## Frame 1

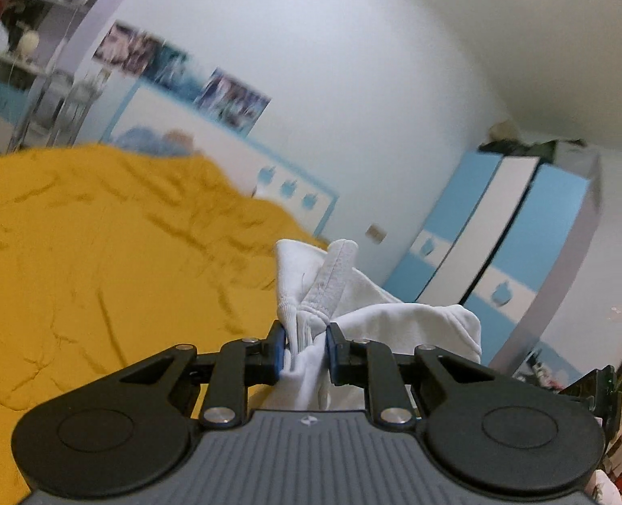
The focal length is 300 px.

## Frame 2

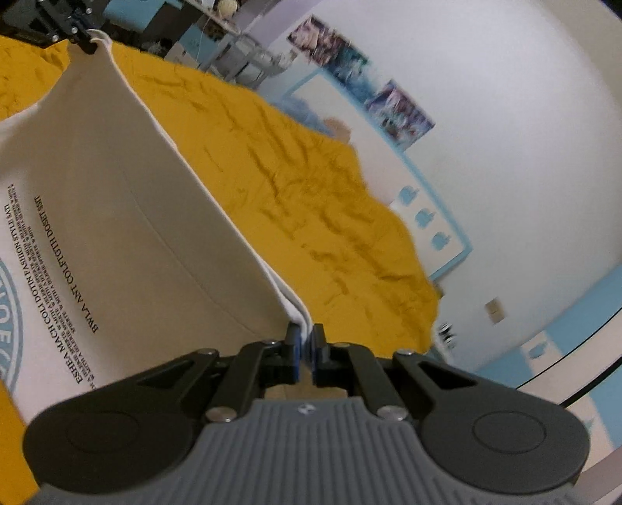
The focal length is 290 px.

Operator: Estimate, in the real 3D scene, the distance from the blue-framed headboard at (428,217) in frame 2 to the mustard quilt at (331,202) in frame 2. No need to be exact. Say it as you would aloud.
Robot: seventy-one centimetres
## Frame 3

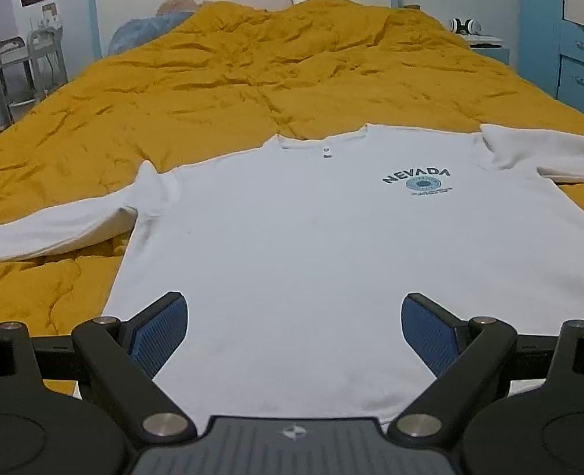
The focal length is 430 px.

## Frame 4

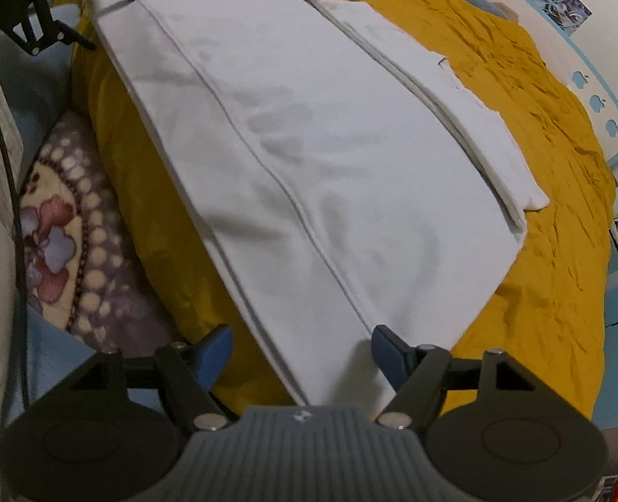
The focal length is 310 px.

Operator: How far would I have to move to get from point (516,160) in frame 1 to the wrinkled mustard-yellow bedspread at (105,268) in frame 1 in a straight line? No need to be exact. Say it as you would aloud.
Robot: two hundred thirty-one centimetres
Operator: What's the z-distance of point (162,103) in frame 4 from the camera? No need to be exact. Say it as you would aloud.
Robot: eighteen centimetres
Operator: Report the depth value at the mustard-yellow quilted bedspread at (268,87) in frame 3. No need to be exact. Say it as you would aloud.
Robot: one hundred three centimetres
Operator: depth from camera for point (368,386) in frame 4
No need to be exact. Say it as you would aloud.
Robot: fifteen centimetres
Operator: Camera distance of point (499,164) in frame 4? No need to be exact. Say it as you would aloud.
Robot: forty centimetres
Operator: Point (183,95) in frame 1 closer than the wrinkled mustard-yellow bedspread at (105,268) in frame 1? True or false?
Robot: false
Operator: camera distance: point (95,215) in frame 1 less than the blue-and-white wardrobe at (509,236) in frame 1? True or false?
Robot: true
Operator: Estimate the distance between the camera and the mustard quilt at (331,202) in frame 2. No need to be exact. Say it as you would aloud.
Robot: one hundred twenty-one centimetres
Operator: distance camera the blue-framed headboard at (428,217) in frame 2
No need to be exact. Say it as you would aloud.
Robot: one hundred fifty-nine centimetres
